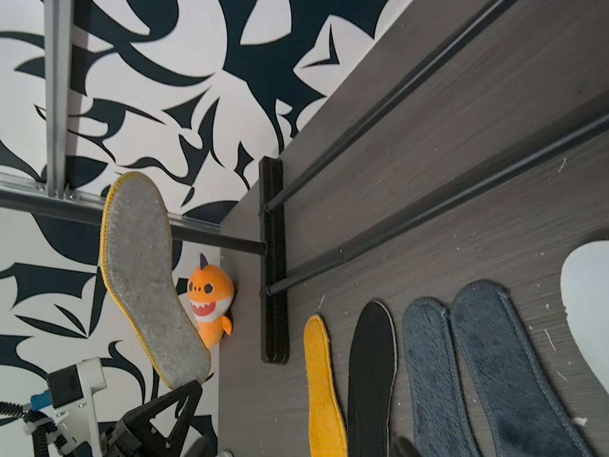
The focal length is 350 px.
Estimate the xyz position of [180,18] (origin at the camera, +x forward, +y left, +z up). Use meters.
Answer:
(0.524, 0.180, 0.281)

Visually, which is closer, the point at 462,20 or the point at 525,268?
the point at 525,268

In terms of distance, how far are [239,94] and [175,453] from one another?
0.53 metres

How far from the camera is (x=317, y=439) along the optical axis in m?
0.47

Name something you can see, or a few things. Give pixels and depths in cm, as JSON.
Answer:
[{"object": "grey orange-rimmed insole", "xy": [147, 281], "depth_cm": 39.8}]

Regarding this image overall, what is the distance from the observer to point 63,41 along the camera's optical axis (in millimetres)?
509

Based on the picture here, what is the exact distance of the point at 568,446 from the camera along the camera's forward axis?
243mm

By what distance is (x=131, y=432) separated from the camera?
0.33m

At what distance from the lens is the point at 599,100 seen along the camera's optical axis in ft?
0.91

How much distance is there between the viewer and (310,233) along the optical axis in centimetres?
59.7

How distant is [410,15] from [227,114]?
0.36 m

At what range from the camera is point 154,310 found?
15.67 inches

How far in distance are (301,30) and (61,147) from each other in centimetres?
50.4

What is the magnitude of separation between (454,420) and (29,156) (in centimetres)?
87.4

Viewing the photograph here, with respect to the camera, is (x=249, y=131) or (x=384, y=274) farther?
(x=249, y=131)

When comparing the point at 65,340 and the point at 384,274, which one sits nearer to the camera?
the point at 384,274

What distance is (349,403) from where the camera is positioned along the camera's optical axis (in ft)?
1.43

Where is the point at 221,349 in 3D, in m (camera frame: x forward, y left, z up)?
(0.842, 0.207, -0.284)
